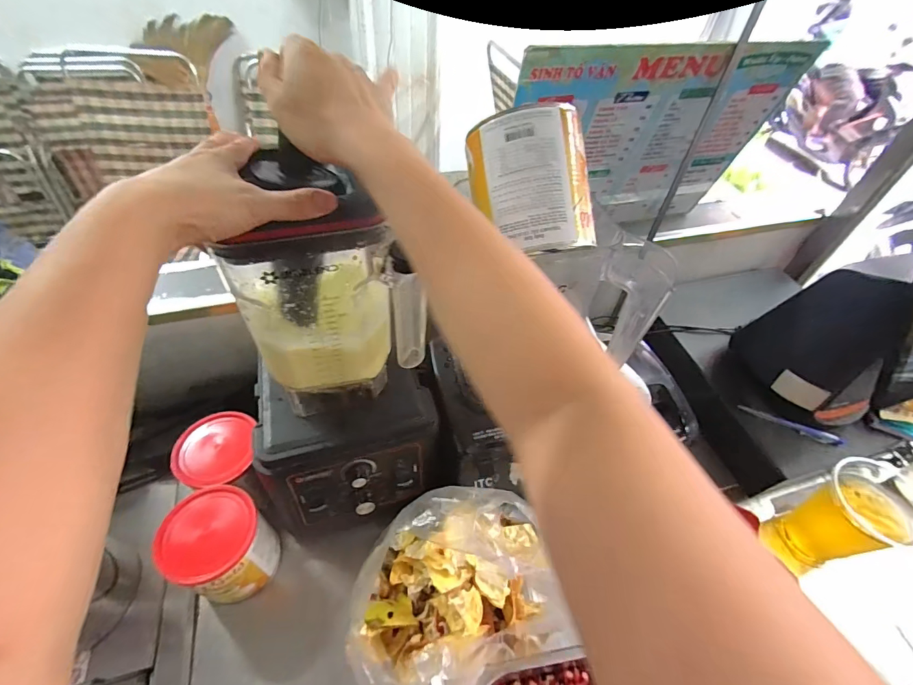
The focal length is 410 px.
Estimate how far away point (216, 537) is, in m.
0.448
